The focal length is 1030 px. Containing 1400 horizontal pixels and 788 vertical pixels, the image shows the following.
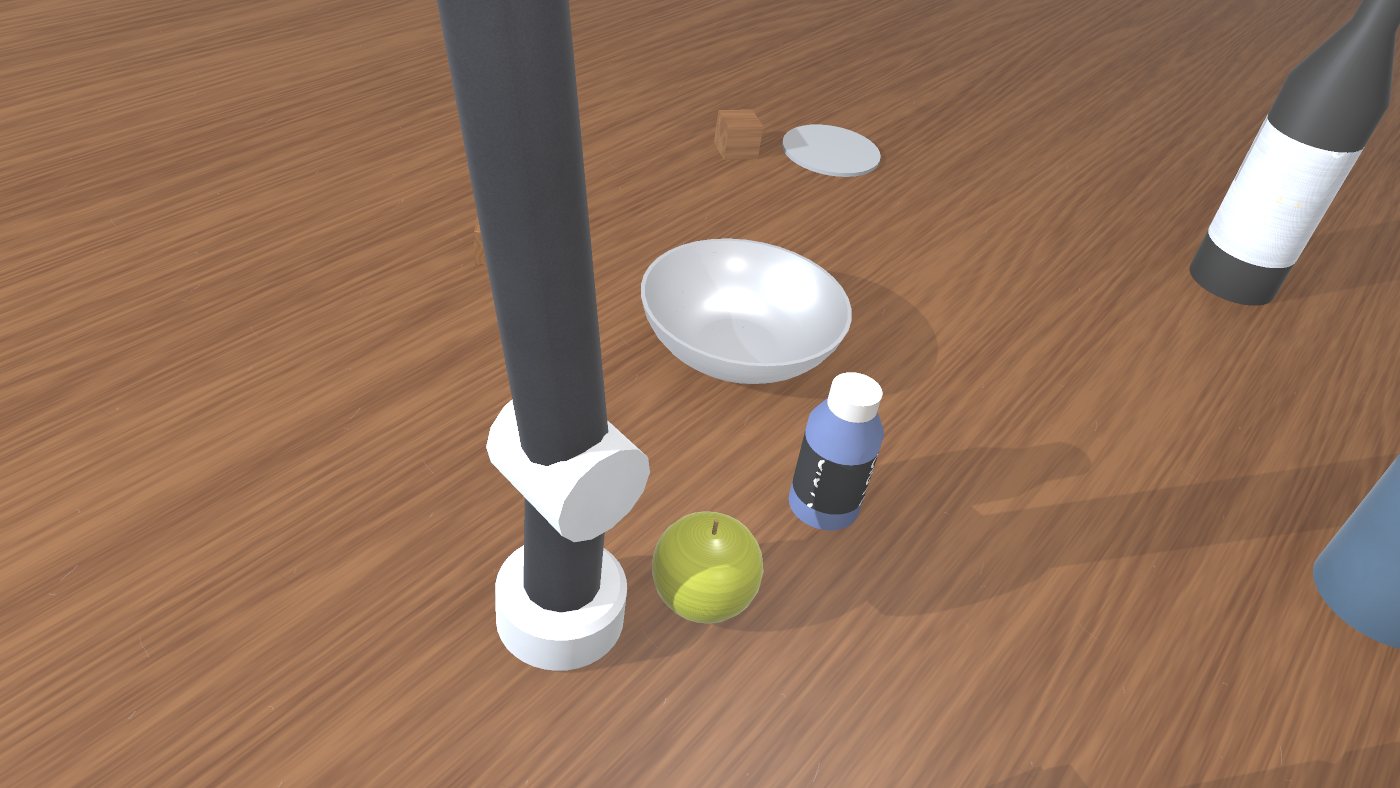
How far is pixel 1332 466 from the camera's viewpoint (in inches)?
29.82

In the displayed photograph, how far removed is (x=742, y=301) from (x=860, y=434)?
23.4 cm

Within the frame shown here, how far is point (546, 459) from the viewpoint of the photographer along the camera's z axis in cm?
46.2

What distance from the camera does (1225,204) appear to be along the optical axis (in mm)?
894

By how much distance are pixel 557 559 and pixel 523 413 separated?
9.8cm

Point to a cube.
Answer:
(738, 134)

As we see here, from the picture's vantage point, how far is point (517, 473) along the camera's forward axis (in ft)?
1.569

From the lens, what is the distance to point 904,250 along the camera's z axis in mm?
911

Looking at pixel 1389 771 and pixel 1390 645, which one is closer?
pixel 1389 771

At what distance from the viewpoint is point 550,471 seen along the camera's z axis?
1.521 feet

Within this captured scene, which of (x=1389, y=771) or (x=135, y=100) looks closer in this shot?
(x=1389, y=771)

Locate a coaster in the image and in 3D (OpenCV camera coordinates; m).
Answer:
(831, 150), at (0.131, -0.242, 1.028)

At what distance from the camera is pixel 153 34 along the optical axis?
1.051 meters

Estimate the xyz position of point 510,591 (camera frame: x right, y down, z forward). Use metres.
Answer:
(-0.100, 0.104, 0.544)

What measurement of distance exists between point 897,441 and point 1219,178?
615 mm

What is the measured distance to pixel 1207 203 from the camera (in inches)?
41.26

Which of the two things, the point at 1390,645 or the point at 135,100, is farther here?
the point at 135,100

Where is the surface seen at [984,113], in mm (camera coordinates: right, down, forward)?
(316, -311, 1147)

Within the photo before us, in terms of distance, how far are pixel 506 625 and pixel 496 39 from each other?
32.4cm
